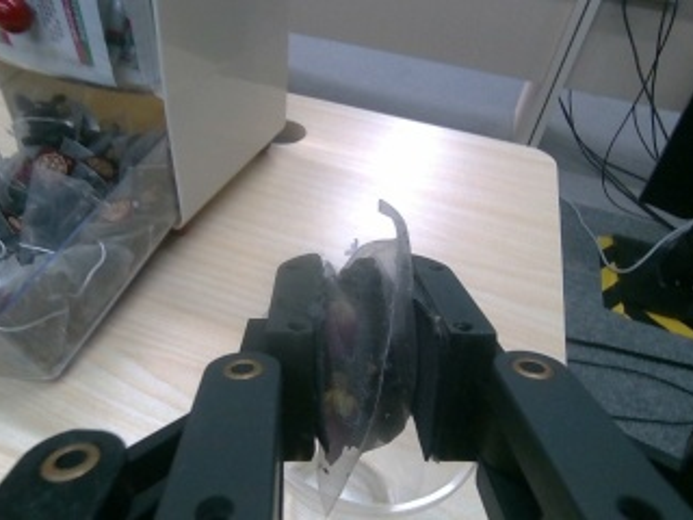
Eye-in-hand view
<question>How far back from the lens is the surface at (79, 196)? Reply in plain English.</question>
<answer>That's 24.5 cm.</answer>
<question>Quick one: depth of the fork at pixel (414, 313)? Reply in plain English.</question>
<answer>There isn't a fork in this view.</answer>
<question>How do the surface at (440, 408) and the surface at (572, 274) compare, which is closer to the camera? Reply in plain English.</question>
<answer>The nearer one is the surface at (440, 408).</answer>
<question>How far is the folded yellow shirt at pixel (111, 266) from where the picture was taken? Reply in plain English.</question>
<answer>This photo doesn't show any folded yellow shirt.</answer>
